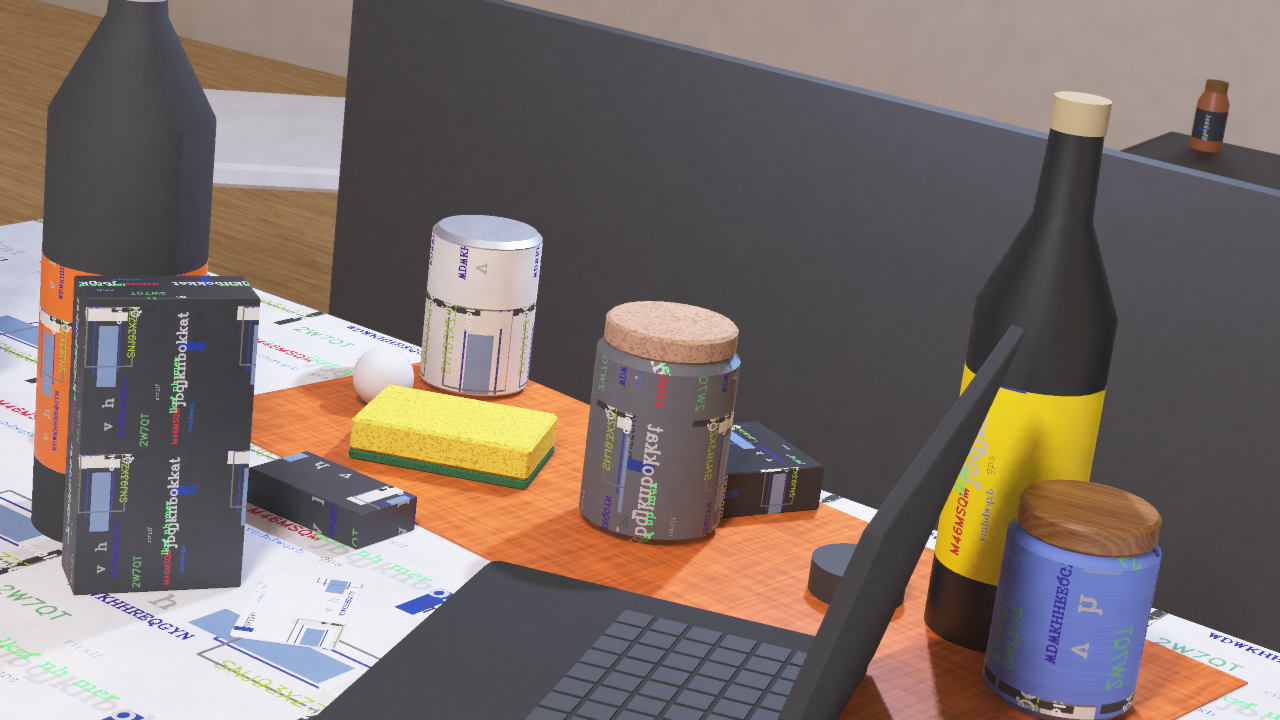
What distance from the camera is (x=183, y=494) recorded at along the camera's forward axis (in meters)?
1.245

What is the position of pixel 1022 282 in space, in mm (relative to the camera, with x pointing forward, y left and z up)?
(1252, -200, 40)

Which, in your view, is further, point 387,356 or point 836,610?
point 387,356

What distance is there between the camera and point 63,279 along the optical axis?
126.2cm

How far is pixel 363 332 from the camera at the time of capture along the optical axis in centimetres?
172.0

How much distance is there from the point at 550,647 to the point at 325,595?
13.7cm

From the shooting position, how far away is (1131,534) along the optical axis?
1197 millimetres

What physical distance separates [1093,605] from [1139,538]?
0.041 m

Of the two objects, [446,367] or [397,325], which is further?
[397,325]

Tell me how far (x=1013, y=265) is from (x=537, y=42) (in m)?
0.847

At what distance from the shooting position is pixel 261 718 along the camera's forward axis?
1.135 m

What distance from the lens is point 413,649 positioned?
119.5 centimetres

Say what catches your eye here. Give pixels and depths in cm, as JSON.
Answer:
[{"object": "can", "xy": [480, 306], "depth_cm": 158.1}, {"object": "bottle", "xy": [1041, 374], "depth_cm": 125.2}]

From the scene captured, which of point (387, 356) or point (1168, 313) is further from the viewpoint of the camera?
point (1168, 313)

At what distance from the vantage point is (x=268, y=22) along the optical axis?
576.7 centimetres

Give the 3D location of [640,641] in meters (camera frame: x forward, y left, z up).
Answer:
(1.233, 0.000, -0.145)

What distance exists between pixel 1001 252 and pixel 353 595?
70.2 cm

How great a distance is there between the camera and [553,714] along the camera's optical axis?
1.142 meters
